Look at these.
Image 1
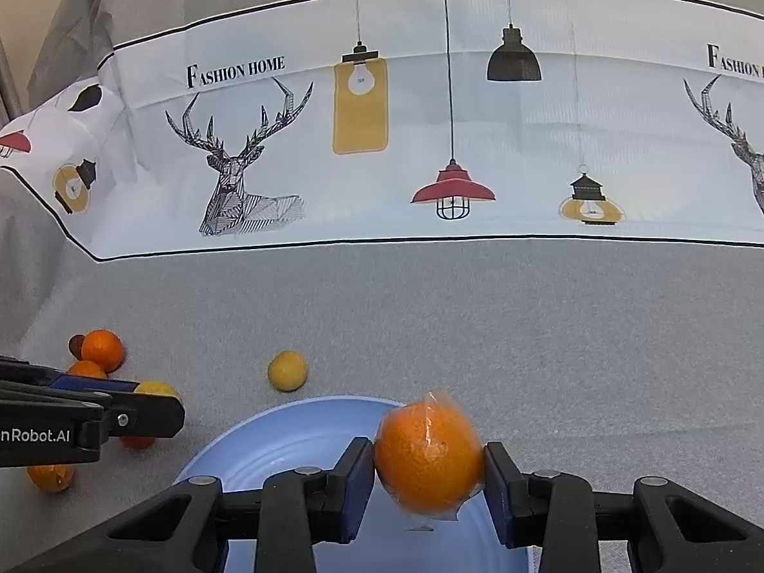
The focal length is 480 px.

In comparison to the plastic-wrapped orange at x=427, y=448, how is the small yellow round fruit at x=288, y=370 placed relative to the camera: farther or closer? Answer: farther
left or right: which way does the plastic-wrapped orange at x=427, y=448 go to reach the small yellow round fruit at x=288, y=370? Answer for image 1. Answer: left
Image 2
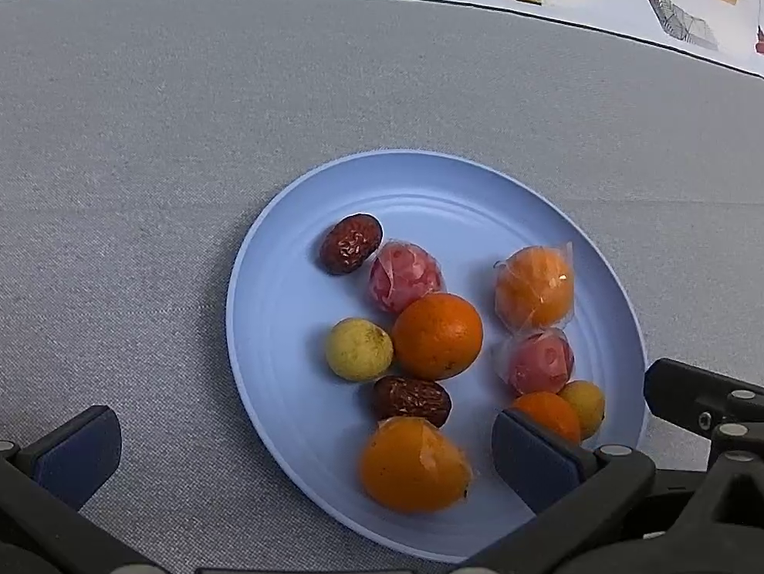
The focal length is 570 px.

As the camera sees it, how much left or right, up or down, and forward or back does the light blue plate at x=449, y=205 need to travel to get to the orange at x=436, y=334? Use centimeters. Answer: left 2.3 cm / down 6.0 cm / back 7.0 cm
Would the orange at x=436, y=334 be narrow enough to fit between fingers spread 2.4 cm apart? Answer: no
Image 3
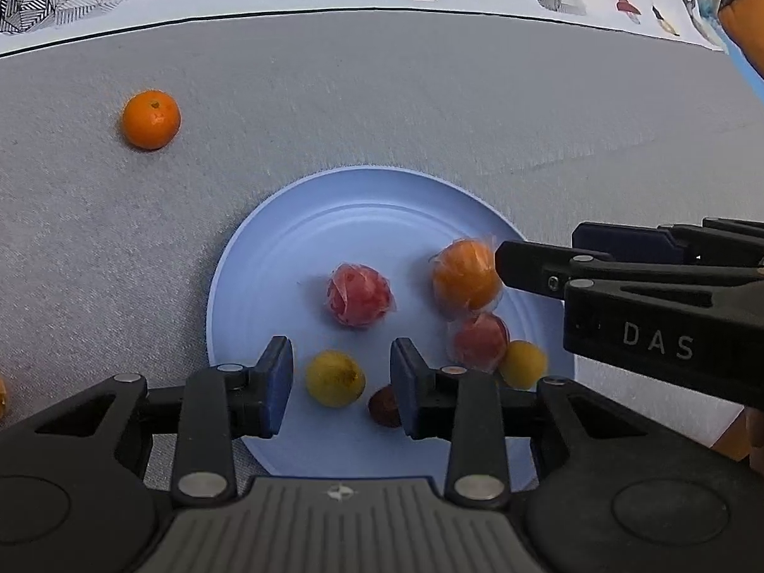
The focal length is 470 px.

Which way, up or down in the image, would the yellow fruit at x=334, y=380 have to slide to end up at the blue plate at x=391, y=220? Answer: up
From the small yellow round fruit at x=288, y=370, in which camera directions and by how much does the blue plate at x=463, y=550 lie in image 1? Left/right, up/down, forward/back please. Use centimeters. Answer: right 11.3 cm / down 8.7 cm / back 8.7 cm
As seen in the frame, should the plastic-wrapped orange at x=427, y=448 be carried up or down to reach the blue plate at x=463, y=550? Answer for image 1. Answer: down
